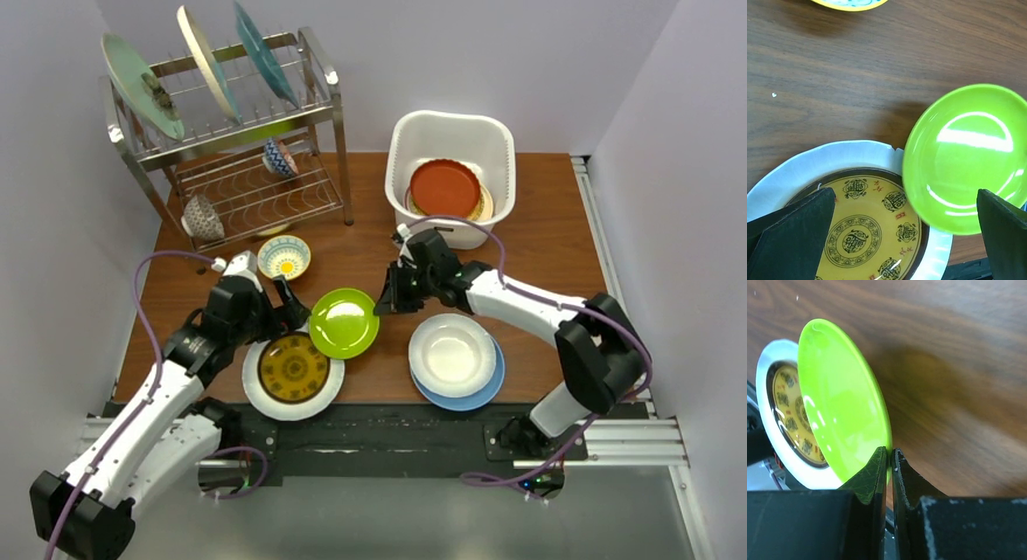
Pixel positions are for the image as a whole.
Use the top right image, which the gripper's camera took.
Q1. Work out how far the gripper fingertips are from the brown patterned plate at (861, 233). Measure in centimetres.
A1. 11.2 cm

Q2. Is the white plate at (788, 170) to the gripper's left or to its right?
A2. Left

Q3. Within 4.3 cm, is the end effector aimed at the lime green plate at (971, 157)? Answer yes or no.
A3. No

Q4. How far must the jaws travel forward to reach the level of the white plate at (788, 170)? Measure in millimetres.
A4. 34 mm

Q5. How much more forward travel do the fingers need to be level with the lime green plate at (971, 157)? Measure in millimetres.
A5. 83 mm

